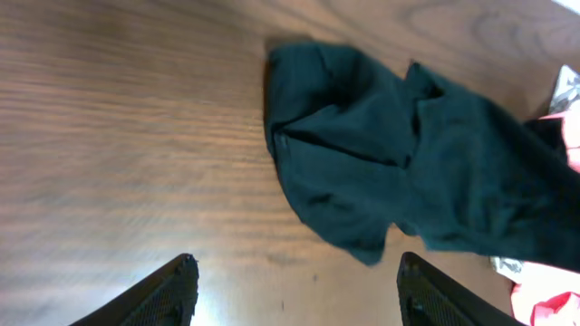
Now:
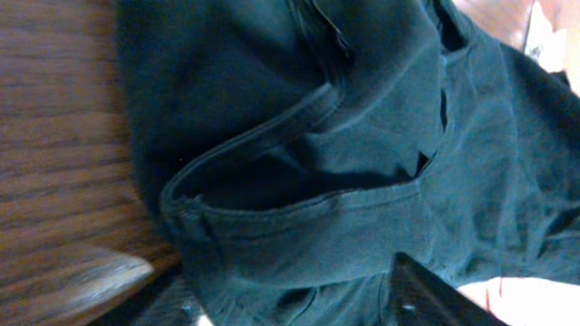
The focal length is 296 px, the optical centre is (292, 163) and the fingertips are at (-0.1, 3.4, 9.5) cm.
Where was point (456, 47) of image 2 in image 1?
[433, 96]
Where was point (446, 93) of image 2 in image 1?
[421, 121]
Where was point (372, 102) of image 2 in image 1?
[352, 112]
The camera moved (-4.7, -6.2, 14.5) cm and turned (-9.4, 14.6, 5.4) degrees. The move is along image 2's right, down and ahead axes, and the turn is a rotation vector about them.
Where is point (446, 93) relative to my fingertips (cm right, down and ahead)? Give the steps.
Match in image 1: (421, 121)
Lens distortion: small
Corrected for the turn = (421, 121) rotated by (9.4, -14.6, -5.4) degrees = (335, 66)
Disparity in x = 335 − 446 = -111 px
Pixels from centre = 335 − 292 = 43 px
Depth = (focal length × move right − pixels from centre × move ahead) ÷ disparity = (296 × (-4.7) − 43 × 14.5) ÷ (-111) = (-1391.2 − 623.5) ÷ (-111) = -2014.7 ÷ (-111) = 18.2 cm
Right of the camera = (x − centre x) × depth ÷ focal length = (446 − 292) × 18.2 ÷ 296 = 9.5 cm
Down from the camera = (y − centre y) × depth ÷ focal length = (93 − 163) × 18.2 ÷ 296 = -4.3 cm
From the fingertips = (right, down, depth) − fingertips = (9.5, -4.3, 18.2) − (-0.1, 3.4, 9.5) = (9.6, -7.7, 8.7) cm
Between the fingers? no
